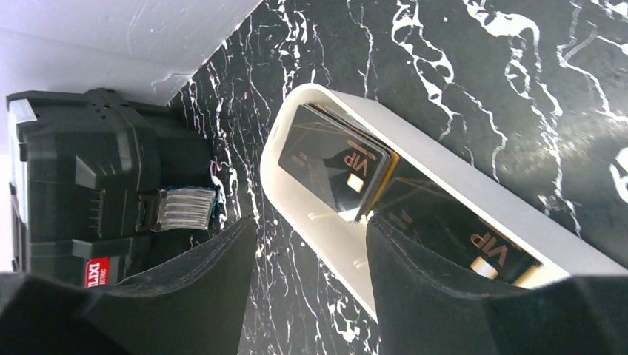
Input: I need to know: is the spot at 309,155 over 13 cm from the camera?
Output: yes
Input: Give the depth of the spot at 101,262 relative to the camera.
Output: ~42.0 cm
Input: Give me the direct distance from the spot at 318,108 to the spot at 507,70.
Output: ~13.3 cm
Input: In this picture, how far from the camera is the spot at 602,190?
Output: ~18.6 cm
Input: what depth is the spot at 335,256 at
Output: ~23.5 cm
